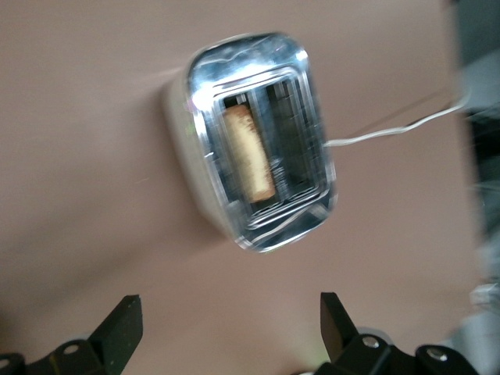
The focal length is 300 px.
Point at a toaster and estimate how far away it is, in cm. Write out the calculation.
Position in the image: (242, 107)
Opposite edges: (224, 40), (281, 245)
Apparent size = sqrt((281 - 224)^2 + (245 - 40)^2) = 213 px
Real size: about 24.8 cm
Distance from the camera = focal length * real size / apparent size = 300 * 24.8 / 213 = 34.9 cm
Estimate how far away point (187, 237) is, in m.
0.517
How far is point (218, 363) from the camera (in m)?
0.581
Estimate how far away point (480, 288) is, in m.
0.899
